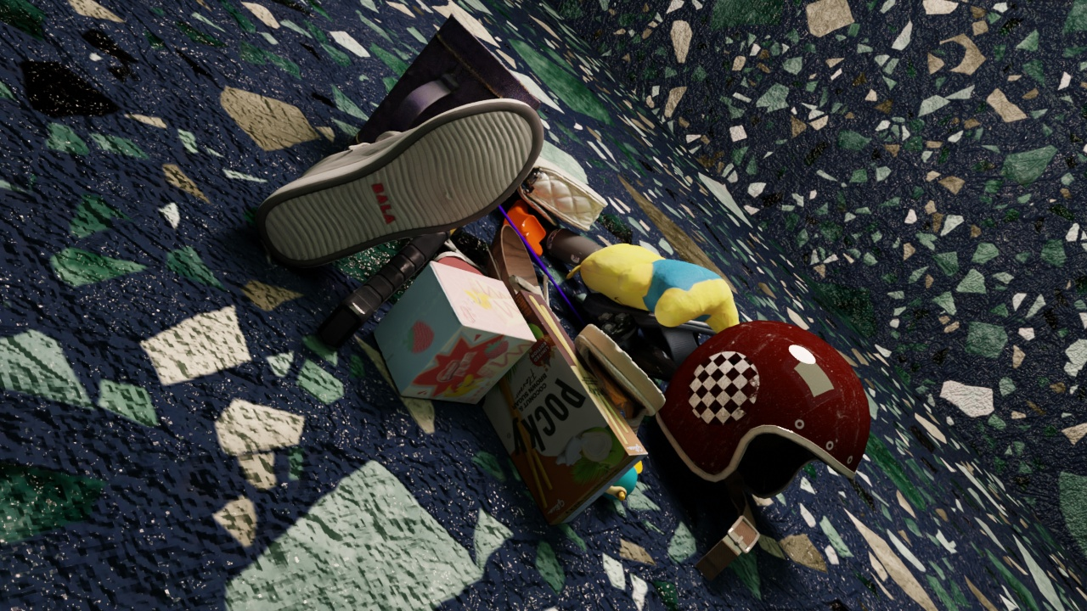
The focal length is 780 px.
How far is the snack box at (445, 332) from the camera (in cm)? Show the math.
Opposite edges: (396, 388), (502, 282)
Real size across the view ≈ 13.3 cm
Apparent size = sqrt((502 - 396)^2 + (388 - 282)^2) = 150 px
Depth = focal length * real size / apparent size = 780 * 13.3 / 150 = 69.2 cm
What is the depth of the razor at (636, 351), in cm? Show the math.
Opposite edges: (604, 312), (671, 376)
Real size across the view ≈ 12.2 cm
Apparent size = sqrt((671 - 604)^2 + (376 - 312)^2) = 93 px
Depth = focal length * real size / apparent size = 780 * 12.2 / 93 = 102.3 cm
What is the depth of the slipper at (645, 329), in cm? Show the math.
Opposite edges: (576, 297), (714, 334)
Real size across the view ≈ 20.2 cm
Apparent size = sqrt((714 - 576)^2 + (334 - 297)^2) = 143 px
Depth = focal length * real size / apparent size = 780 * 20.2 / 143 = 110.2 cm
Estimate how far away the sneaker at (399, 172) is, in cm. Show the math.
Opposite edges: (261, 238), (543, 134)
Real size across the view ≈ 27.5 cm
Apparent size = sqrt((543 - 261)^2 + (238 - 134)^2) = 301 px
Depth = focal length * real size / apparent size = 780 * 27.5 / 301 = 71.3 cm
